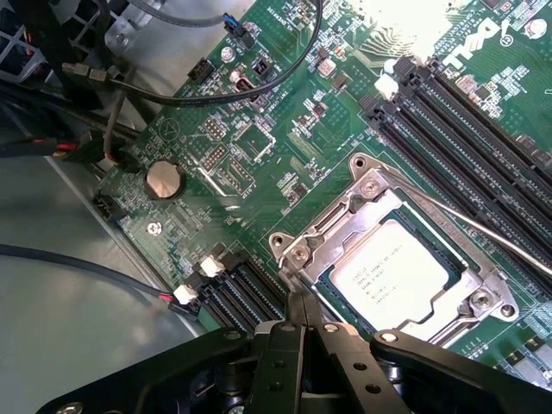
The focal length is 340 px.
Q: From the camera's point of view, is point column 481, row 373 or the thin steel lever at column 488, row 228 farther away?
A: The thin steel lever at column 488, row 228
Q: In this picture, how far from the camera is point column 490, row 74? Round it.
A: 15cm
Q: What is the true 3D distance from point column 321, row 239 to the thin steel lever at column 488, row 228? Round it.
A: 7cm
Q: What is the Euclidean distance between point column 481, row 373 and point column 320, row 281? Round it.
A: 9cm
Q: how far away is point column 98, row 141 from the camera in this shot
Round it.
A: 16cm
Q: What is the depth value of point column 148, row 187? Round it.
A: 18cm
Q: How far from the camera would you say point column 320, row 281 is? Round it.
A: 17cm
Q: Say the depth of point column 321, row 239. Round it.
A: 16cm
